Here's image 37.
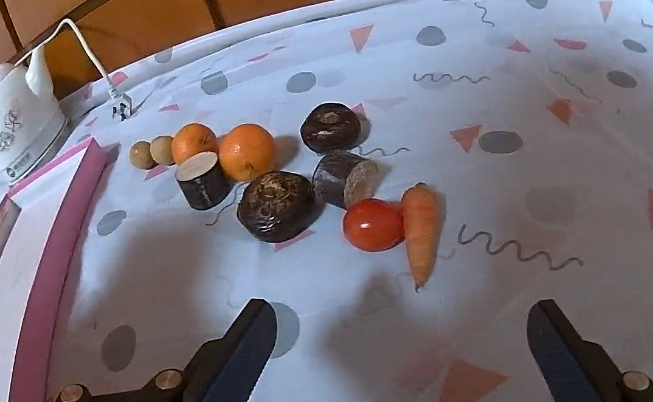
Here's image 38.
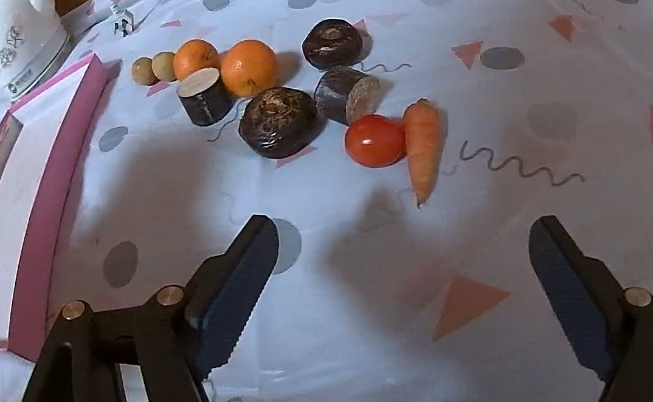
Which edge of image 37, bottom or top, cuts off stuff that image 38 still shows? bottom
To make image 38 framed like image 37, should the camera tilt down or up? up
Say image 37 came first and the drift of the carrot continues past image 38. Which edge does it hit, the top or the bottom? the top
